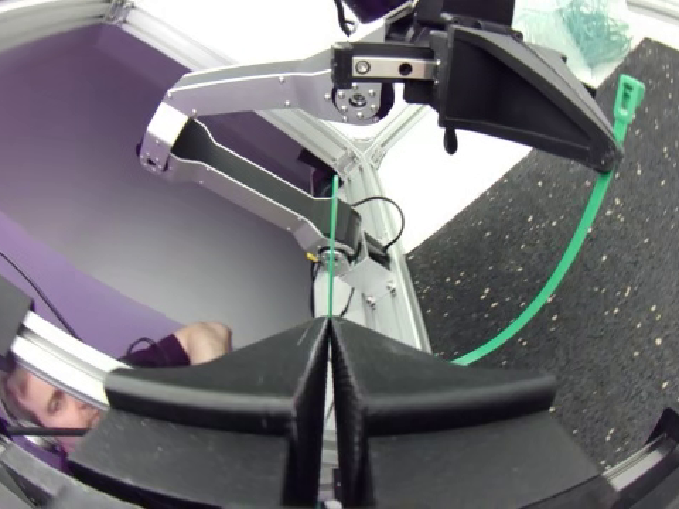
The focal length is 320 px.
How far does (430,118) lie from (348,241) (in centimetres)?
42.6

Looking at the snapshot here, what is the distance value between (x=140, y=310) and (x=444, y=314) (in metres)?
1.162

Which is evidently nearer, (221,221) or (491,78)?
(491,78)

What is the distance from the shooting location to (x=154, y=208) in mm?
1262

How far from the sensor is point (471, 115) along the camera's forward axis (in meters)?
0.125

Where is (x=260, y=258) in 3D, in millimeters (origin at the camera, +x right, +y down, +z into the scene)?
(-377, 19, 1520)

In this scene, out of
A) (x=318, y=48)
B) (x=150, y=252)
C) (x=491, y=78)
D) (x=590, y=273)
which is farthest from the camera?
(x=150, y=252)

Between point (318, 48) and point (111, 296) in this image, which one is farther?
point (111, 296)

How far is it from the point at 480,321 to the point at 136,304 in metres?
1.225

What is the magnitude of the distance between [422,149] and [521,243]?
35.8cm

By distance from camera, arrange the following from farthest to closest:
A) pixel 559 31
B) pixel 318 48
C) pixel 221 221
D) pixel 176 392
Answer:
pixel 221 221 → pixel 318 48 → pixel 559 31 → pixel 176 392

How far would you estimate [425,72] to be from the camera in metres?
0.126

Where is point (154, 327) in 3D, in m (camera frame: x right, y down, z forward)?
(-0.726, 0.297, 1.101)

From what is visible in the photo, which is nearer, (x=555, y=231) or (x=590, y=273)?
(x=590, y=273)

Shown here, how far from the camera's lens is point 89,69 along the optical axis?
116.0 centimetres

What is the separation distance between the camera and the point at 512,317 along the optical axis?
31.7cm

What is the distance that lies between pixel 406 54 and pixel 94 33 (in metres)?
2.347

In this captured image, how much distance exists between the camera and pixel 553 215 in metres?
0.325

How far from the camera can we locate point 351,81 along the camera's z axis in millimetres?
128

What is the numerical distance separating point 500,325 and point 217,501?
360 mm

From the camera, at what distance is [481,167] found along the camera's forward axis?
1.548 feet

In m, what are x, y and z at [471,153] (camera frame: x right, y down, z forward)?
(0.231, -0.174, 0.507)

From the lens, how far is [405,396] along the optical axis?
0.131ft
